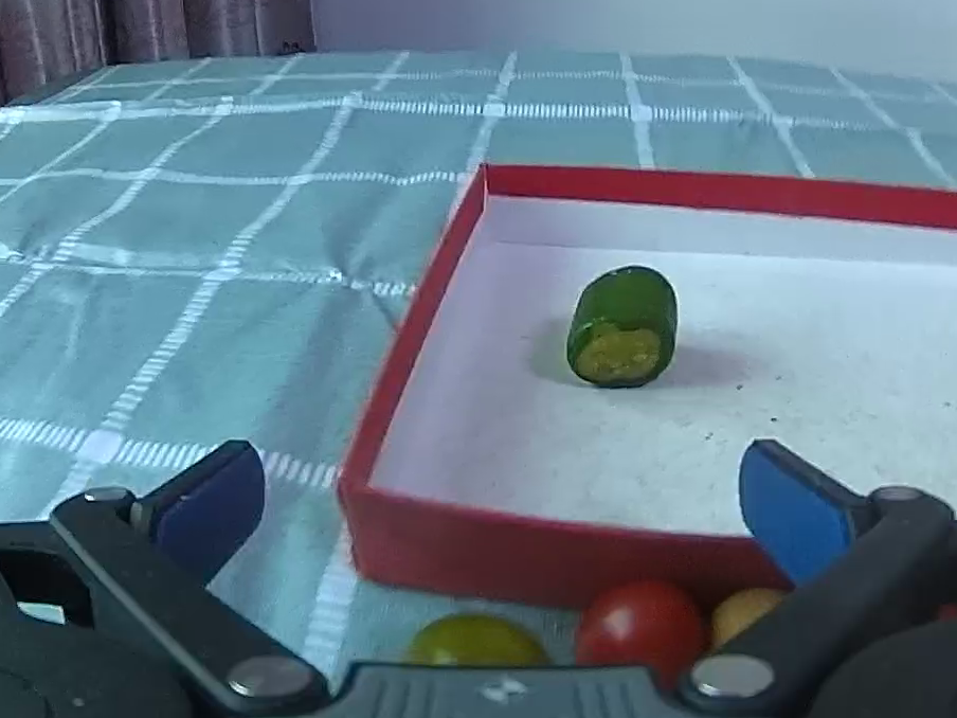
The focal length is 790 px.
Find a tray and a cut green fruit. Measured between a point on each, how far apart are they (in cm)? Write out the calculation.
Tray: pixel (892, 330), depth ~ 26.7 cm
Cut green fruit: pixel (621, 336), depth ~ 23.3 cm
Gap across the image ~ 10.9 cm
Depth gap = 26.7 - 23.3 = 3.4 cm
Distance = sqrt(gap across the image**2 + depth gap**2) = sqrt(10.9**2 + 3.4**2) = 11.4 cm
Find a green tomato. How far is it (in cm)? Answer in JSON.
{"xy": [457, 642], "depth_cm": 13.2}
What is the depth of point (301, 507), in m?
0.199
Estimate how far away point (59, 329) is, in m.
0.272
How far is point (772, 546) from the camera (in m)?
0.121
